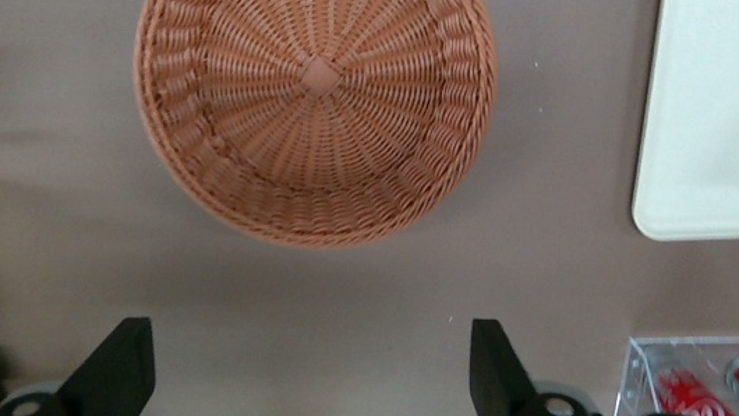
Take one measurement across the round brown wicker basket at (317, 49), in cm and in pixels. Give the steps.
Physical size ~ 28.9 cm
Edge pixels: (135, 67), (494, 67)
Size in pixels = 494 - 135 = 359 px
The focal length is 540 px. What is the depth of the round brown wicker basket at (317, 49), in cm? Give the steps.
Depth = focal length * physical size / size in pixels = 540 * 28.9 / 359 = 43.5 cm
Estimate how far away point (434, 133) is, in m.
0.49
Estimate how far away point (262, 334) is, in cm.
57.7
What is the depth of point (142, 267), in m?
0.55
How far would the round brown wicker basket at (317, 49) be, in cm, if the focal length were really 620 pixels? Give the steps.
Depth = focal length * physical size / size in pixels = 620 * 28.9 / 359 = 49.9 cm
